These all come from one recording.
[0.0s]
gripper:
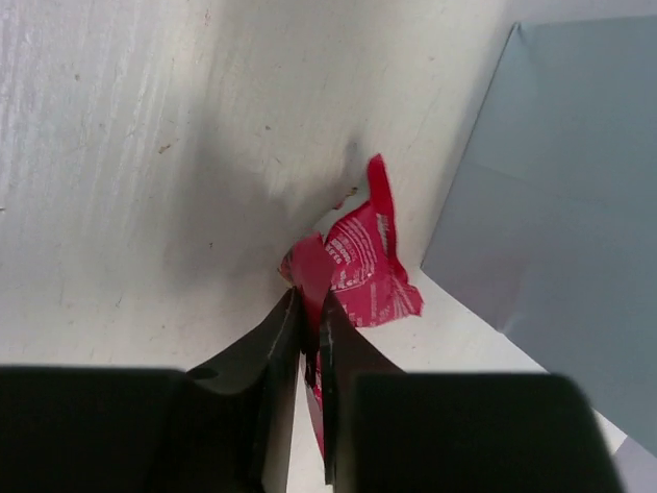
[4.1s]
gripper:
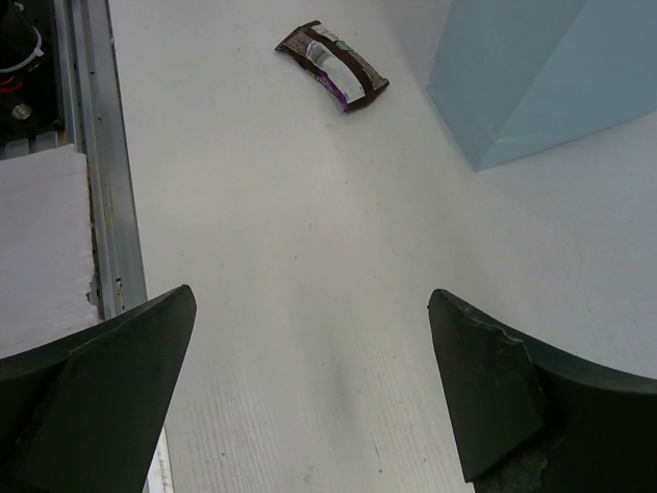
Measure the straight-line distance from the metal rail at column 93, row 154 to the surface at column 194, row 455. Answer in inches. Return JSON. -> {"result_in": 12.2}
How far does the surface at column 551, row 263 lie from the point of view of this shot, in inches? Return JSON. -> {"result_in": 14.2}
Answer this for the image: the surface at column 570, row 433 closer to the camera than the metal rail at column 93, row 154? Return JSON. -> {"result": true}
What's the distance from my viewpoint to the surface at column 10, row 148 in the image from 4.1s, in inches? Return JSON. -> {"result_in": 16.4}
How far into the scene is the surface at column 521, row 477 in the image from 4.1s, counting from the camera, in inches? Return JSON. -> {"result_in": 3.2}
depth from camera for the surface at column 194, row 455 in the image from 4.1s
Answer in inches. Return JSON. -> {"result_in": 12.2}
